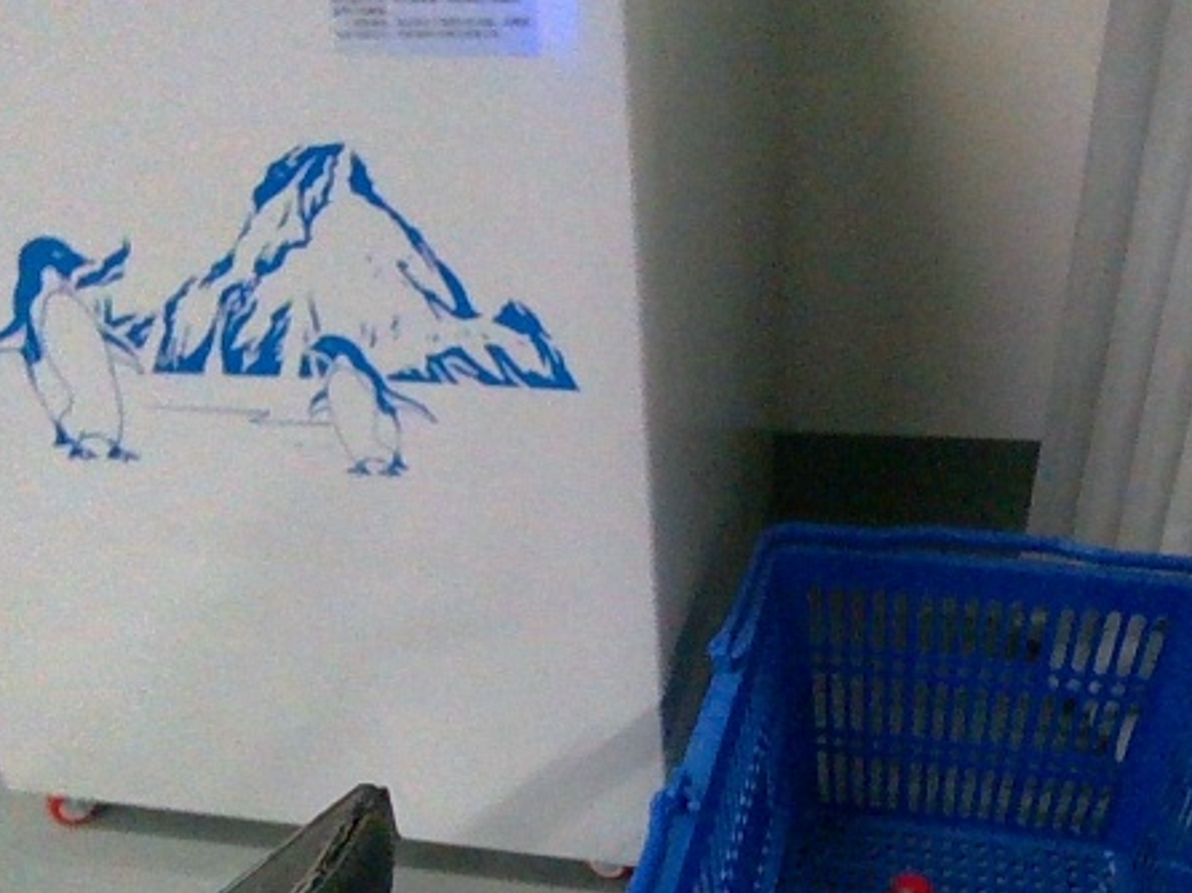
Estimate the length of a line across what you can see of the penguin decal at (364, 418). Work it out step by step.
Actual size ~ 6.4 cm
Edges: (304, 365), (398, 448)
Size in the image = sqrt((398 - 304)**2 + (448 - 365)**2) = 125 px
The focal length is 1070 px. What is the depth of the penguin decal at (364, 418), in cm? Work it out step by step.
Depth = focal length * actual size / size in the image = 1070 * 6.4 / 125 = 54.8 cm
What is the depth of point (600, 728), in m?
0.652
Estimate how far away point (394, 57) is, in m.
0.479
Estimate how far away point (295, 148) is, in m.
0.503
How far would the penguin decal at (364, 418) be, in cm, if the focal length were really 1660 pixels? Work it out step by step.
Depth = focal length * actual size / size in the image = 1660 * 6.4 / 125 = 85.0 cm
